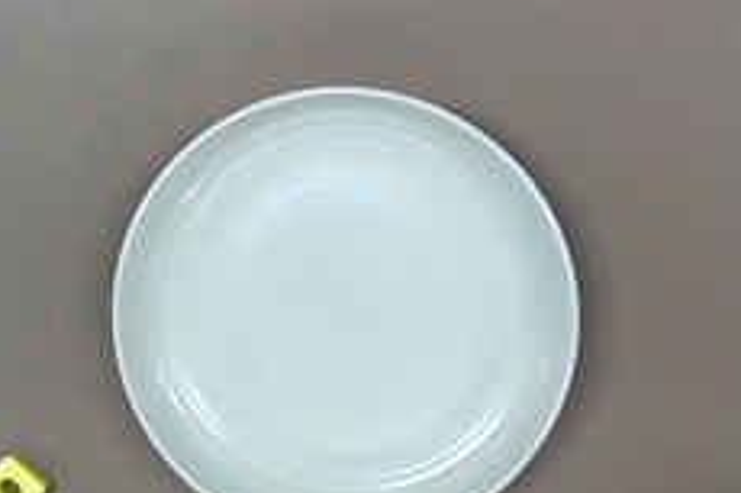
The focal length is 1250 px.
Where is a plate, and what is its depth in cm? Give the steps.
Location: (346, 291)
Edge pixels: (182, 153), (510, 481)
Apparent size = √((510 − 182)² + (481 − 153)²) = 464 px
Physical size ≈ 19.8 cm
Distance from the camera = focal length × physical size / apparent size = 1250 × 19.8 / 464 = 53.3 cm
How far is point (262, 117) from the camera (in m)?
0.524
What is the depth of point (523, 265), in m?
0.536
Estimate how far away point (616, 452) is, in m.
0.556
